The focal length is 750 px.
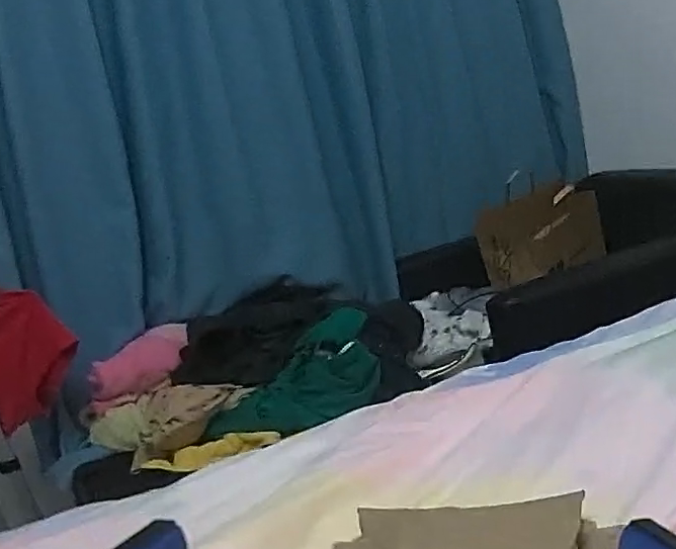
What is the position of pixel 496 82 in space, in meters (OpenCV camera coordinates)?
(0.435, -0.547, 2.048)

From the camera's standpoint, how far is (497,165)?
207.3cm

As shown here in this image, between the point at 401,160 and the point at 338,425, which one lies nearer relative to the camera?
the point at 338,425

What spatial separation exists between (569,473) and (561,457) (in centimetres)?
3.2

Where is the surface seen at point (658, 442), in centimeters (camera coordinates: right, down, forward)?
(30.5, 15.7, 66.2)

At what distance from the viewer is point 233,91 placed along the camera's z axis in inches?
72.78

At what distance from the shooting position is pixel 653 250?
4.685ft

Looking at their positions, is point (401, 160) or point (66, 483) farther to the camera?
point (401, 160)

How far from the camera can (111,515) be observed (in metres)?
0.838

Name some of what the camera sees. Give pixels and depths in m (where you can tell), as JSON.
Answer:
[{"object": "black sofa", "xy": [654, 220]}, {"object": "brown paper bag", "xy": [541, 235], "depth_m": 1.731}]

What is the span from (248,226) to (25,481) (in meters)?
0.826

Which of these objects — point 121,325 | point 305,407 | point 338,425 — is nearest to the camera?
point 338,425

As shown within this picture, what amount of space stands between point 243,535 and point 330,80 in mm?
1451

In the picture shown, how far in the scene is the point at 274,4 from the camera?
1.837 m

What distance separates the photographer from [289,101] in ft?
6.179

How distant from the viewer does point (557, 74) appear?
2.082 m

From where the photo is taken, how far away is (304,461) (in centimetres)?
83.8

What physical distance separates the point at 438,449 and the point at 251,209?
1208mm
